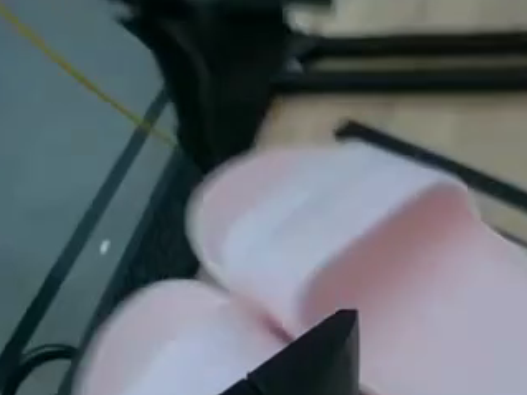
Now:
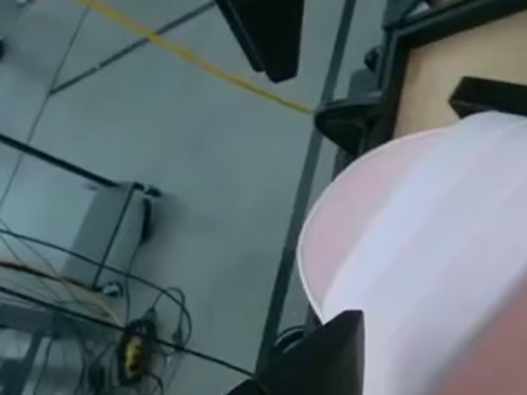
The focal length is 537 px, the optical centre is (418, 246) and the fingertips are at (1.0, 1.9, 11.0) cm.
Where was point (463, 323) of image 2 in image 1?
[306, 268]
